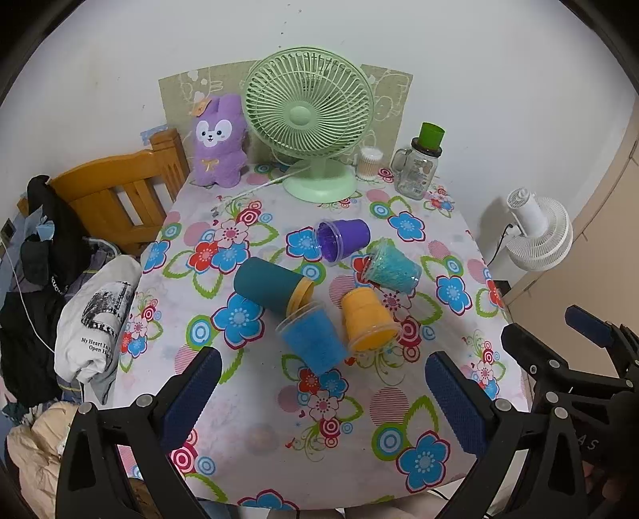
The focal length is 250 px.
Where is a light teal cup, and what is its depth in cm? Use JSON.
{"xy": [393, 266], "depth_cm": 36.0}
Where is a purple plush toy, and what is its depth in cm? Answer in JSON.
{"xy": [218, 144], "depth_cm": 44.4}
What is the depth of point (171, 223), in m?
0.46
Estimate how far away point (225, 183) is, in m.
0.52
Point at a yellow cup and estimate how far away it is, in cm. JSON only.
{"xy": [368, 319], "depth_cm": 30.0}
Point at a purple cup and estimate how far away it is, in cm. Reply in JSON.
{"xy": [344, 238], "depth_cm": 37.8}
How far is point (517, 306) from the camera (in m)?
1.14
